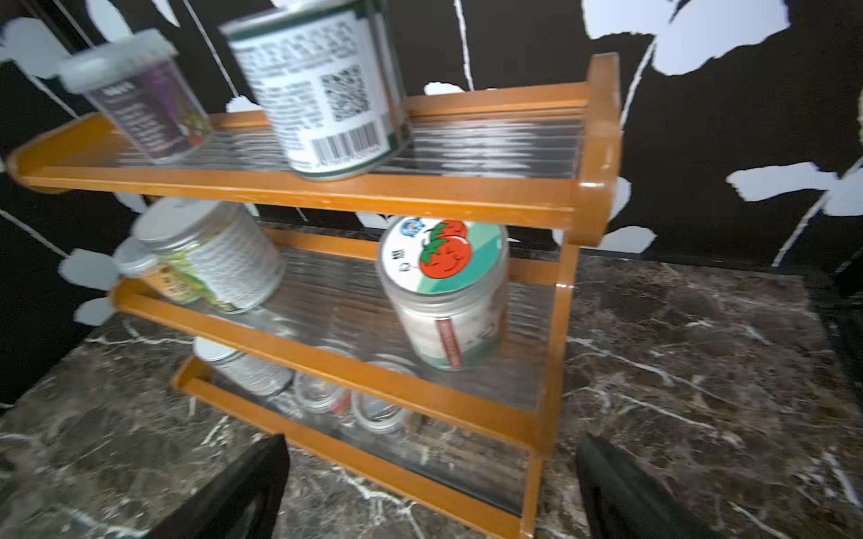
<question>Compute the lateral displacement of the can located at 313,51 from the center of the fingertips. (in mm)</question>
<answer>47 mm to the left or so.</answer>
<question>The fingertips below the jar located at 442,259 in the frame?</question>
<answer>Yes.</answer>
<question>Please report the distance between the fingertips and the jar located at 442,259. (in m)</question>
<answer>0.105 m, roughly.</answer>
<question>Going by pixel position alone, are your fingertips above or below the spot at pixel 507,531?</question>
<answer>The fingertips appear above the spot at pixel 507,531 in the photo.</answer>
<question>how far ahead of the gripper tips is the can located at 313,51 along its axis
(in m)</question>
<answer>Roughly 0.082 m ahead of the tips.</answer>
